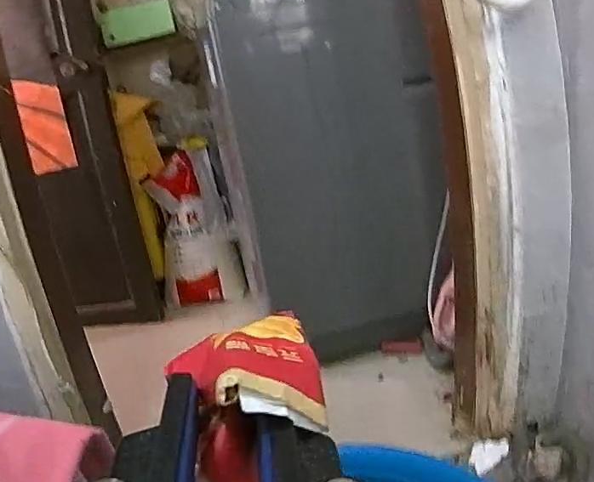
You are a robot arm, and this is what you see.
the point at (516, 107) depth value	67 centimetres.
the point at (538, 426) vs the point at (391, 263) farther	The point at (391, 263).
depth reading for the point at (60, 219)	145 centimetres.
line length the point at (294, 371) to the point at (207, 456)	3 centimetres.
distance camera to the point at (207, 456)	11 centimetres.
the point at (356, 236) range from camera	111 centimetres.
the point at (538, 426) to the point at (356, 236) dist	54 centimetres.
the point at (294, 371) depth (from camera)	11 centimetres.
